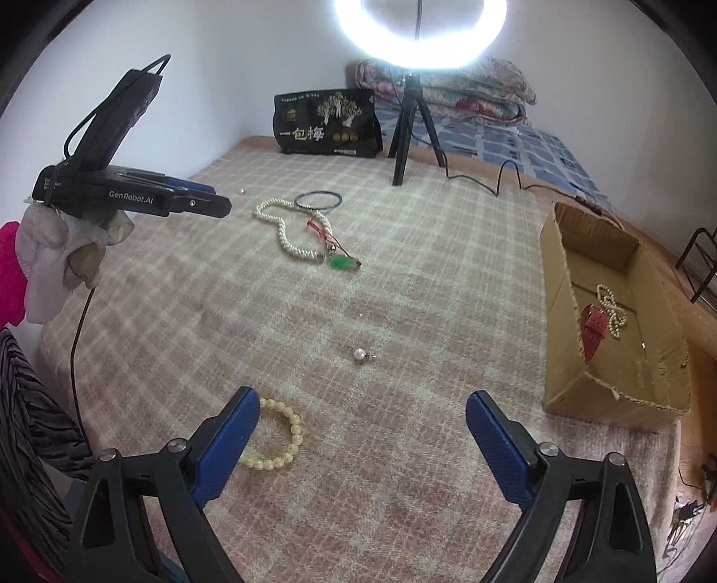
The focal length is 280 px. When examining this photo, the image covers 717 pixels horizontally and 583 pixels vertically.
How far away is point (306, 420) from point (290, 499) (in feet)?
0.196

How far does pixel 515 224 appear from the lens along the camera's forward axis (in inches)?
13.39

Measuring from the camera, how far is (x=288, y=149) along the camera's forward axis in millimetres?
527

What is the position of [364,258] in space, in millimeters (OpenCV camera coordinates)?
(4, -57, 292)

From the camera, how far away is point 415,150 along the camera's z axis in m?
0.520

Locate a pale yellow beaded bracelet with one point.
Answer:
(277, 437)

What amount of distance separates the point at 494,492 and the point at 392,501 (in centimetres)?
7.2

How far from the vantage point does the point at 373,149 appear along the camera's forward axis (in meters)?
0.478

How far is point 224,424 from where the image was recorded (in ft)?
0.259

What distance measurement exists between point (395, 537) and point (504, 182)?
0.550m

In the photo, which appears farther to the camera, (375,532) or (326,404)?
(326,404)

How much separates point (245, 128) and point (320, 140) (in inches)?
12.25

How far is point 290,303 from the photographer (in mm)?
254

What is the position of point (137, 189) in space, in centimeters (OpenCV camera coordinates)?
(-14.2, -7.8, 11.9)

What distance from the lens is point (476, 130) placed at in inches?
30.45

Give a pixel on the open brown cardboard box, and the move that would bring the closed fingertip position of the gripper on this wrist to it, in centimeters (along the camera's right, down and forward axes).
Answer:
[559, 313], offset (17.2, -3.5, 6.6)

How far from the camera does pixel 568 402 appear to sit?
0.510ft

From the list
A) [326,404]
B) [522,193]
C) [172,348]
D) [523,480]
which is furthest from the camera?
[522,193]

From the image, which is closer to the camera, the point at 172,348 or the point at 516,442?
the point at 516,442
